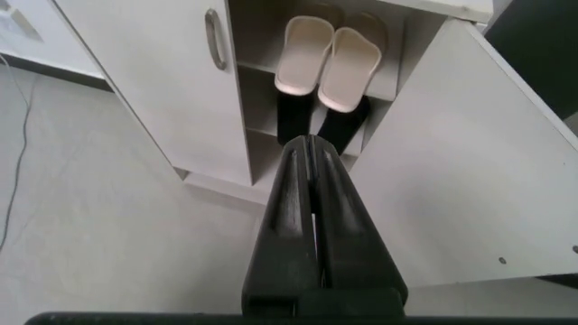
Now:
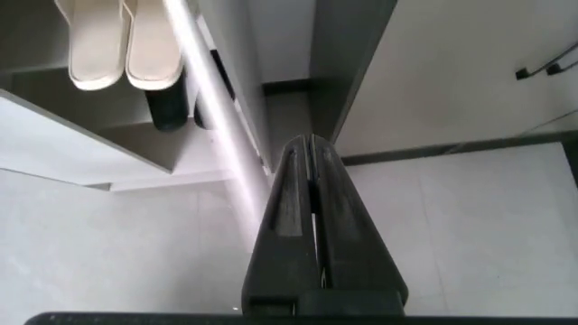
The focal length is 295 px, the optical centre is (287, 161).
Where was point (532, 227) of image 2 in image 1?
out of view
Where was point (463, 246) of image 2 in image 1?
out of view
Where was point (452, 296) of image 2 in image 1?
out of view
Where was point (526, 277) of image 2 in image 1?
out of view
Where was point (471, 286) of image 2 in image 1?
out of view
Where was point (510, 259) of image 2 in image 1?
out of view
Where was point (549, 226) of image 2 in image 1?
out of view
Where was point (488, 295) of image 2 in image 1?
out of view
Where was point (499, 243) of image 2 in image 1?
out of view
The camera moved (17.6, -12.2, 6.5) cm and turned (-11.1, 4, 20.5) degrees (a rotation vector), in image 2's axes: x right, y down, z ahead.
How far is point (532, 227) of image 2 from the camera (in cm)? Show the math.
Match in image 1: out of view, so can't triangulate
Estimated depth ≈ 94.7 cm
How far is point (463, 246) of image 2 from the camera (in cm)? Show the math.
Match in image 1: out of view, so can't triangulate
Estimated depth ≈ 94.2 cm
